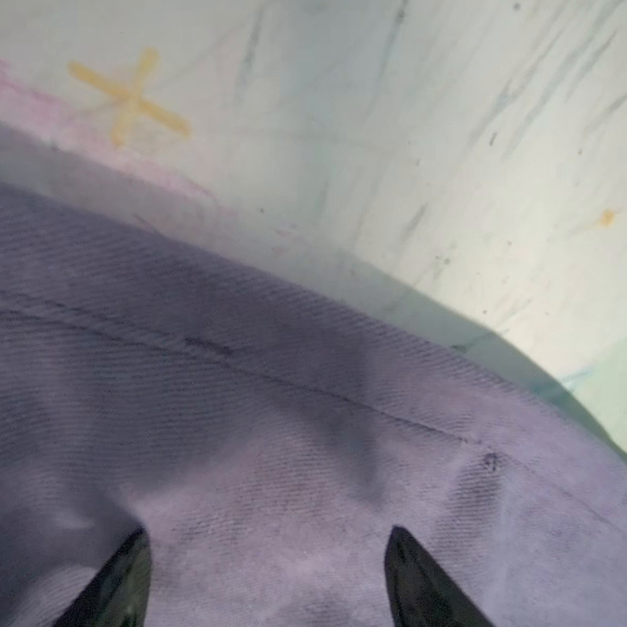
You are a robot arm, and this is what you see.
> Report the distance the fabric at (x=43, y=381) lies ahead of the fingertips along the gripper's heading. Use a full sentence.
The fabric at (x=43, y=381) lies ahead of the gripper tips, along the gripper axis, by 0.006m.
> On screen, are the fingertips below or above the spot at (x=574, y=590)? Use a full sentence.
In the 2D image, the fingertips are above the spot at (x=574, y=590).
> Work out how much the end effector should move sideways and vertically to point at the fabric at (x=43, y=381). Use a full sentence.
To point right at the fabric at (x=43, y=381), I need to shift 0.051m left and 0.042m up.
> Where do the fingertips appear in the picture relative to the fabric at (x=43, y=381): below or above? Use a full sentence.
In the picture, the fingertips are below the fabric at (x=43, y=381).
